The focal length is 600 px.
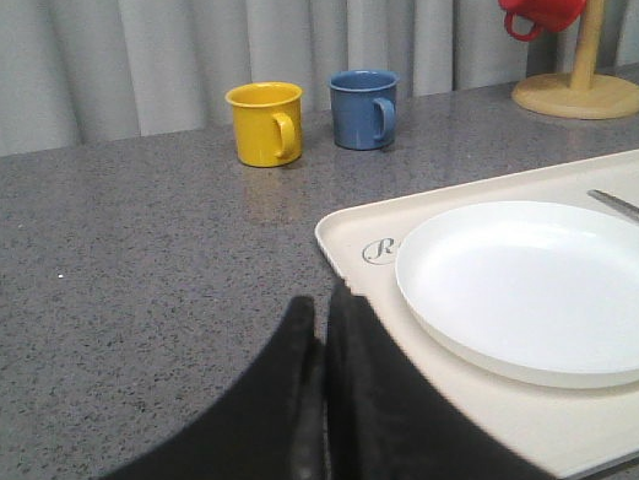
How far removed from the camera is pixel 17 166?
0.646m

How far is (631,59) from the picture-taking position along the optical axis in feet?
2.740

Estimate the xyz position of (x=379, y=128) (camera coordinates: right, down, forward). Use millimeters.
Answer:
(62, -115, 611)

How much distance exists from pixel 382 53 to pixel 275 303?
43.7cm

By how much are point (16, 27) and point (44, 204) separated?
197 millimetres

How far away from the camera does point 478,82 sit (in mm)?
796

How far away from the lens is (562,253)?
429 mm

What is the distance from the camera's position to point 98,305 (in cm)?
41.7

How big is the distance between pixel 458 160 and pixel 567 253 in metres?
0.191

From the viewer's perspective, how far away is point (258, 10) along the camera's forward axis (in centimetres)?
66.6

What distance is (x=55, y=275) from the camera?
453 mm

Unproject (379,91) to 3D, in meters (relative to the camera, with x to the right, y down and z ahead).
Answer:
(0.060, -0.148, 0.590)

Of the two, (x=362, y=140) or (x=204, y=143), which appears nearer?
(x=362, y=140)

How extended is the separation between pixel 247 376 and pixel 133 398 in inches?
10.83

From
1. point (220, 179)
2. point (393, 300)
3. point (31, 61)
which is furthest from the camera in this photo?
point (31, 61)

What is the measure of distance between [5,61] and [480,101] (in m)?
0.541

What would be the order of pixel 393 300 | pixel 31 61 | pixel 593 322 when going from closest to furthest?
pixel 593 322 → pixel 393 300 → pixel 31 61

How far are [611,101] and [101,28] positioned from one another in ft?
1.895

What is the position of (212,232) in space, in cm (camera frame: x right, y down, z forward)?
(-8.7, -0.6, 49.5)

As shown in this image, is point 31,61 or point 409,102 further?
point 409,102

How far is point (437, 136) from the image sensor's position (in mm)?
652

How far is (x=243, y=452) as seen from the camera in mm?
68

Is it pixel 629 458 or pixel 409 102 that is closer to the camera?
pixel 629 458
